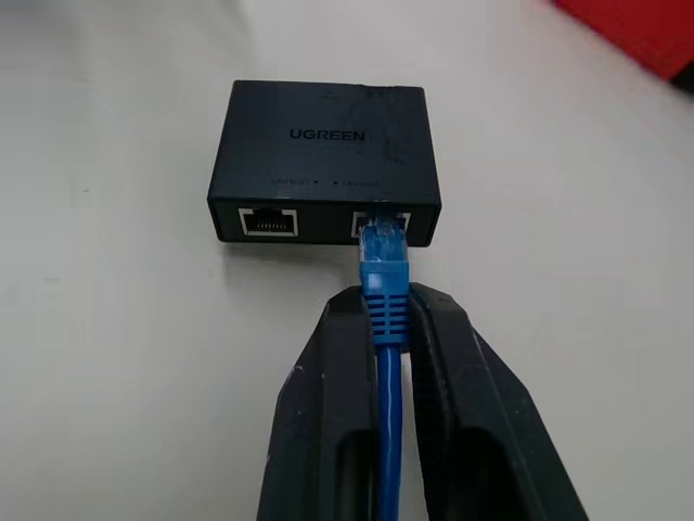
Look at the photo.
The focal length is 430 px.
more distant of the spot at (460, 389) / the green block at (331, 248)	no green block in view
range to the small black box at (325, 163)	11 cm
